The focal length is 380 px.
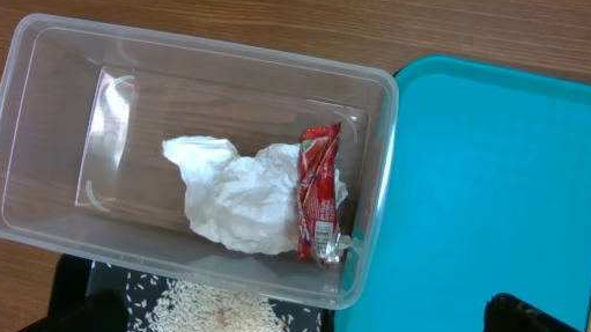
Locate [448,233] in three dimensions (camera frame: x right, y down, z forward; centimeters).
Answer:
(15.1, 6.6, 36.5)

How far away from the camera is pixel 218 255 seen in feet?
1.173

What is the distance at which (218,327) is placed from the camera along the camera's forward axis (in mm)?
381

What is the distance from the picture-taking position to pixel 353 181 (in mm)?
375

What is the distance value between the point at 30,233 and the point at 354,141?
296mm

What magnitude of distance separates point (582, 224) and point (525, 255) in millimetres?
62

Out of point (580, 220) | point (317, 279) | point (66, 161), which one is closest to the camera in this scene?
point (317, 279)

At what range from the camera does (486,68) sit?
1.176 feet

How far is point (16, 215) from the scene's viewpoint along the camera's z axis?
0.327 meters

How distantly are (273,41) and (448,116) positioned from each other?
0.194 meters

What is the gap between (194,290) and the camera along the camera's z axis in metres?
0.387

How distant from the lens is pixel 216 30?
1.319ft

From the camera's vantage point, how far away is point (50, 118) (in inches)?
14.11

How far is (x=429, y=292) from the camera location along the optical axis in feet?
1.191

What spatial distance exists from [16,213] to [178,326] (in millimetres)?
183

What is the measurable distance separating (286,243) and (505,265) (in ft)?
0.710

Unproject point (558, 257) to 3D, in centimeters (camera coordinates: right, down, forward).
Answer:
(25.6, 8.9, 35.2)

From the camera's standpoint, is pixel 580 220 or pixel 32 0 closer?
pixel 580 220

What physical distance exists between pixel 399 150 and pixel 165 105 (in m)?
0.247

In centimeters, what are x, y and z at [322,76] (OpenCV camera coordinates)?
(2.3, -7.4, 31.3)

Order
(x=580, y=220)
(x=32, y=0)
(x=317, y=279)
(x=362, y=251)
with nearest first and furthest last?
(x=362, y=251), (x=317, y=279), (x=580, y=220), (x=32, y=0)

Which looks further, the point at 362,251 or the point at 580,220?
the point at 580,220
